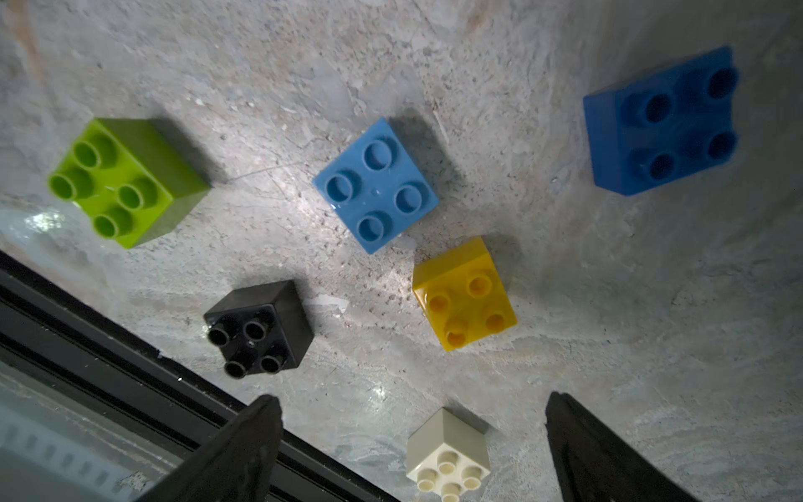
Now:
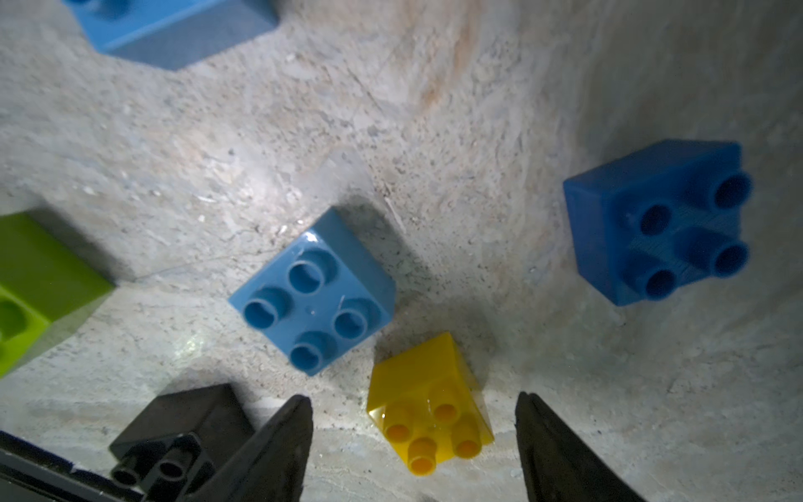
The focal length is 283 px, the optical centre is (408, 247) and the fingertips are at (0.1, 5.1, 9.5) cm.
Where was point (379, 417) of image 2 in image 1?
[422, 296]
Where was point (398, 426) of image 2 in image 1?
[439, 298]
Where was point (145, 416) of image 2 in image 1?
[227, 299]
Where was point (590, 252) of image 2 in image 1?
[604, 153]
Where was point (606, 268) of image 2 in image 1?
[617, 163]
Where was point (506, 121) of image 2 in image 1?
[537, 43]
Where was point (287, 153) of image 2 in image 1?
[357, 70]
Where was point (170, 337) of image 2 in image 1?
[249, 235]
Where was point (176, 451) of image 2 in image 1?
[257, 319]
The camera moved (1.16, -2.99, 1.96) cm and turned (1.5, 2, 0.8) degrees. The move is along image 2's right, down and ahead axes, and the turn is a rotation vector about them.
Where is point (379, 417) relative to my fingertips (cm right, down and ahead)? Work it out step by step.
Match in image 1: (422, 296)
Lens distortion: small
Corrected for the turn = (422, 296) rotated by (-1.5, -2, -0.8) degrees = (413, 303)
Disparity in y = 303 - 417 = -114 px
Pixels from centre = 303 - 247 = 56 px
Depth = (focal length * move down - pixels from centre * move ahead) / disparity = (283 * (-2.99) - 56 * 1.96) / (-114) = (-846.17 - 109.76) / (-114) = -955.93 / (-114) = 8.4 cm
Right of the camera: about -0.9 cm
Down from the camera: about 4.7 cm
Offset = (right, down, depth) - fingertips = (-0.9, 4.7, 8.4) - (0.1, 5.1, 9.5) = (-1.0, -0.4, -1.1) cm
Would closing now pinch that exact spot? yes
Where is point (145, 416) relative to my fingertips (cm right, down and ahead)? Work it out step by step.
Match in image 1: (227, 299)
Lens distortion: small
Corrected for the turn = (227, 299) rotated by (-1.5, -2, -0.8) degrees = (213, 311)
Disparity in y = 311 - 416 = -105 px
Pixels from centre = 311 - 247 = 64 px
Depth = (focal length * move down - pixels from centre * move ahead) / disparity = (283 * (-2.99) - 64 * 1.96) / (-105) = (-846.17 - 125.44) / (-105) = -971.61 / (-105) = 9.3 cm
Right of the camera: about -8.7 cm
Down from the camera: about 5.2 cm
Offset = (right, down, depth) - fingertips = (-8.7, 5.2, 9.3) - (0.1, 5.1, 9.5) = (-8.8, 0.1, -0.2) cm
Would closing now pinch that exact spot? no
